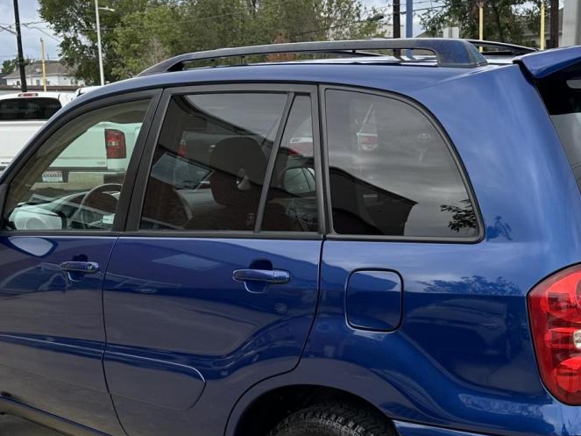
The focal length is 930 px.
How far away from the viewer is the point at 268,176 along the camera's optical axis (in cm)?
290

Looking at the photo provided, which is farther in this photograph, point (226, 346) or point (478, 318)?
point (226, 346)

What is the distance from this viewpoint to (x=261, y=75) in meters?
3.04

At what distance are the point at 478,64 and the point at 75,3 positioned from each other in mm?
84267

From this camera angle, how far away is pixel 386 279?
2.46m

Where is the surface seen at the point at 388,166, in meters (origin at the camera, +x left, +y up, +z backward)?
(-0.28, 0.14, -2.61)

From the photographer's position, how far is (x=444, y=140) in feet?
8.16

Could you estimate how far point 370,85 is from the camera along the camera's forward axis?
2.69m

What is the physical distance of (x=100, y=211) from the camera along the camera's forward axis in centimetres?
350

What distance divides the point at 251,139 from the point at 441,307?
3.13ft

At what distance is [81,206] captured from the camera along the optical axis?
3634 millimetres

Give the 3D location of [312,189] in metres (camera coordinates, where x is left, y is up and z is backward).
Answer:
(-0.07, 0.08, -2.76)

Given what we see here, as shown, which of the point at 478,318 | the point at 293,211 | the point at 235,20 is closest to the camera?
the point at 478,318

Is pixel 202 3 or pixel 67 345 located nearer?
pixel 67 345

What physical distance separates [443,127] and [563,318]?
2.00 feet

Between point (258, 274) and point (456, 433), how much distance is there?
77 centimetres

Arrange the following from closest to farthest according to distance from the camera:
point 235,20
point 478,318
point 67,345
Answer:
point 478,318, point 67,345, point 235,20

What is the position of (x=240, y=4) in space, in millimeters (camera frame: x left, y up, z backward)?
(2873, 12504, -56402)

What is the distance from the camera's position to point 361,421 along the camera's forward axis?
253cm

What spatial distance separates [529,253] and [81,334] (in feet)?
6.02

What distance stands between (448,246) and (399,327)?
0.25 meters

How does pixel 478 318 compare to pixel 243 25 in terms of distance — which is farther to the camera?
pixel 243 25

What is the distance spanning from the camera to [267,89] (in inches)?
118
